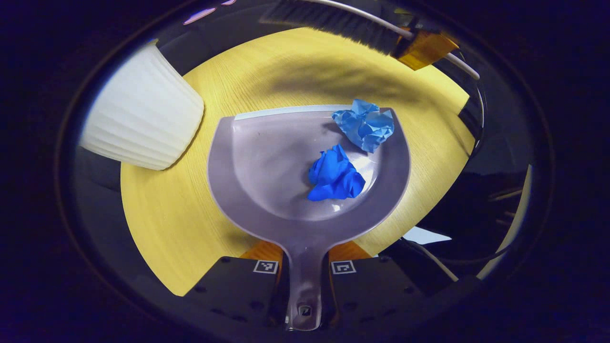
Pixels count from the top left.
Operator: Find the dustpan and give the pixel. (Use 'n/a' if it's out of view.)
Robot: (267,161)
